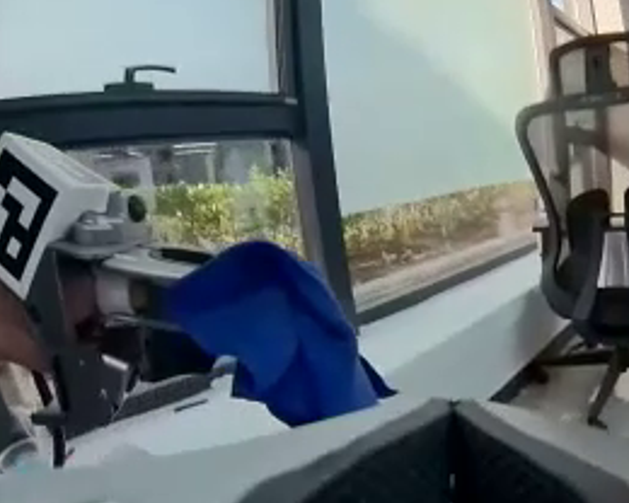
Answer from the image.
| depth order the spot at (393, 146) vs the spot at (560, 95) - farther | spot at (393, 146) |
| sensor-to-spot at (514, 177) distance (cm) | 170.0 |
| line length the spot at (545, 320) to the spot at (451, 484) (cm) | 147.9 |
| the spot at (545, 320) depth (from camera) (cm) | 126.6 |
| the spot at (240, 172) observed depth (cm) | 106.4 |
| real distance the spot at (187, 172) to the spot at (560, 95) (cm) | 100.3 |
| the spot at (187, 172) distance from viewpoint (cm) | 99.8 |
